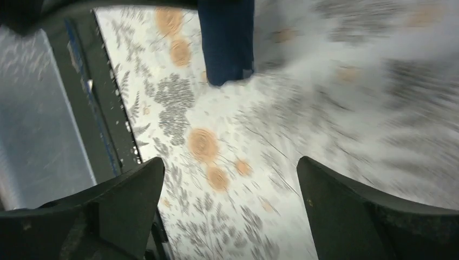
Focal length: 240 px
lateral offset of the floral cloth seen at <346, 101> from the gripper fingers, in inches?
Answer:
3.7 in right, more or less.
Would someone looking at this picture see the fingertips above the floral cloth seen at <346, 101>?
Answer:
No.
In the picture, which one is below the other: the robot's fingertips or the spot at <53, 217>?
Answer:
The spot at <53, 217> appears below the robot's fingertips in the picture.
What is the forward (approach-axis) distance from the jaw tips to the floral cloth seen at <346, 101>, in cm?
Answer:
6.1 cm.
